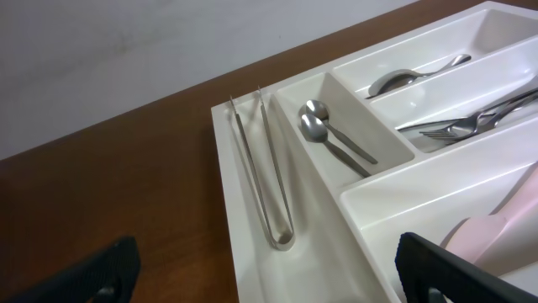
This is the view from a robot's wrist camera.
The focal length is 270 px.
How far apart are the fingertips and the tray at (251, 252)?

roughly 11.9 centimeters

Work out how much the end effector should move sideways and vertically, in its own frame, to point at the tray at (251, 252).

1.3 centimeters to the left, 8.6 centimeters down

